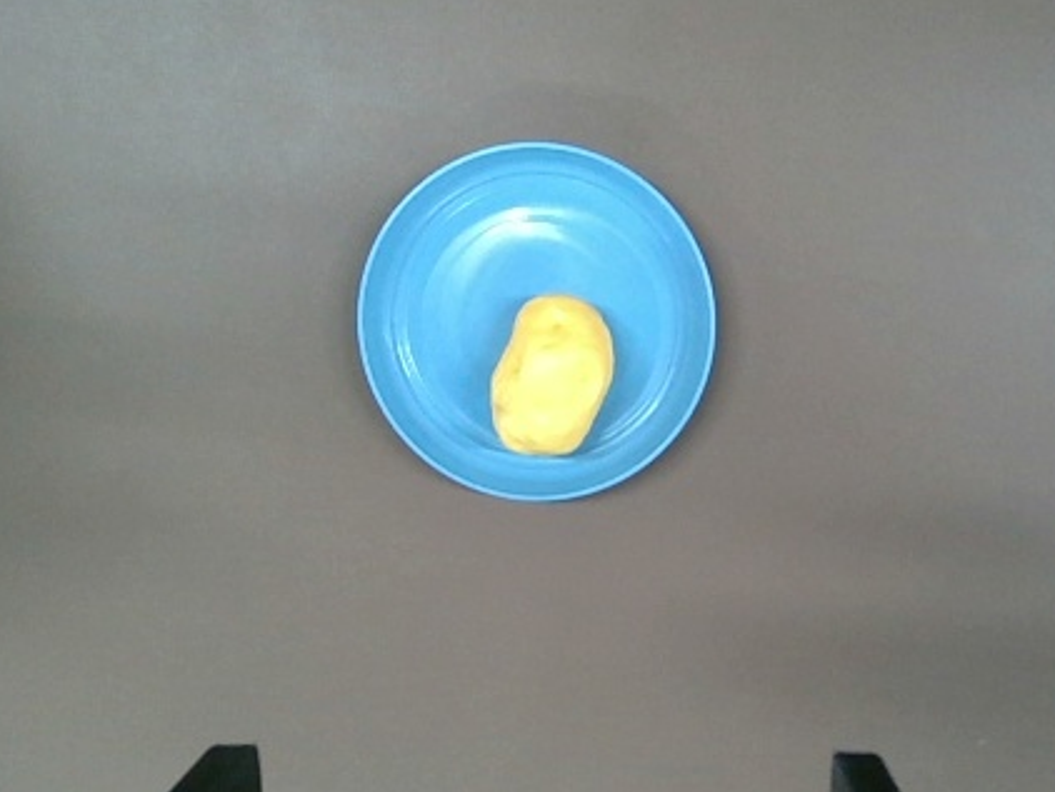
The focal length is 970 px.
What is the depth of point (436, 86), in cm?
53.5
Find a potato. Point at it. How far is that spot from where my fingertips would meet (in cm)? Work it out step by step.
Where the fingertips would meet: pixel (555, 770), depth ≈ 16.4 cm
Potato: pixel (553, 373), depth ≈ 51.1 cm
Ahead = object depth - fingertip depth = 51.1 - 16.4 = 34.7 cm
Right of the fingertips ≈ -2.4 cm
Down from the fingertips ≈ -8.4 cm
Straight-line distance = √(ahead² + right² + down²) = √(34.7² + (-2.4)² + (-8.4)²) = 35.8 cm
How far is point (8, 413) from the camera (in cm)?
57.2
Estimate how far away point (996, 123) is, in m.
0.530
